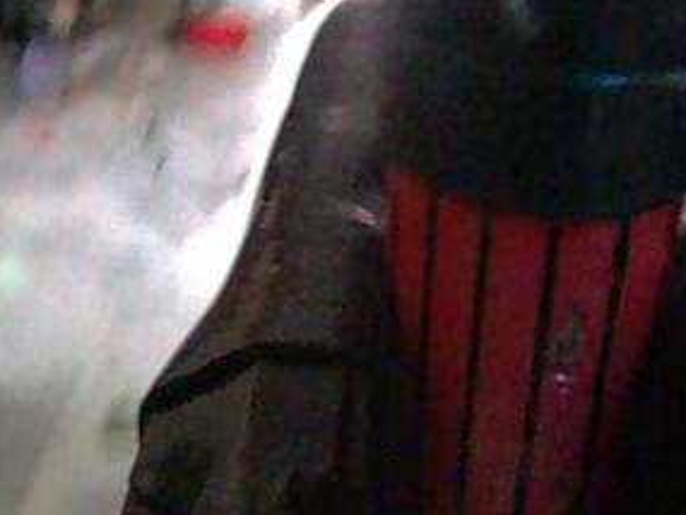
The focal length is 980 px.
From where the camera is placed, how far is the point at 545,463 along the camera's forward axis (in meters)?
0.073

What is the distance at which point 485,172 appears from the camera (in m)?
0.064

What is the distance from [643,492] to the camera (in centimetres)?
6.9

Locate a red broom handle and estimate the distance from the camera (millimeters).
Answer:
(516,451), 74 millimeters

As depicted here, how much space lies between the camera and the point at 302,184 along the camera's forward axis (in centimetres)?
7.8

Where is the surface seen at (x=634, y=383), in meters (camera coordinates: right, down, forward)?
(0.020, 0.009, 0.068)

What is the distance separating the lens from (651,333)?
6.7cm

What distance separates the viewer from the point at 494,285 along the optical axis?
6.7cm

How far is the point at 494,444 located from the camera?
0.074 meters

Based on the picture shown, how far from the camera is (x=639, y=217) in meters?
0.064

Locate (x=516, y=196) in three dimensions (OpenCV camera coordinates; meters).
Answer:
(0.011, -0.004, 0.063)
